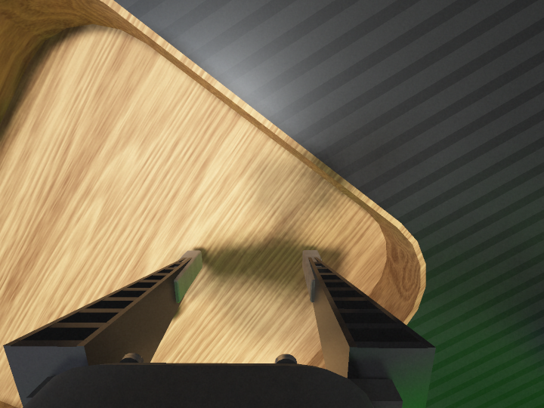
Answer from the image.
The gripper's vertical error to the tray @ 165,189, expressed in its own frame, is 4.2 centimetres up.
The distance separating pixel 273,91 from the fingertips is 9.9 centimetres.
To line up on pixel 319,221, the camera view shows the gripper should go up.
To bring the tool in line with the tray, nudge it left.
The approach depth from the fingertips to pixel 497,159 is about 2.3 centimetres.
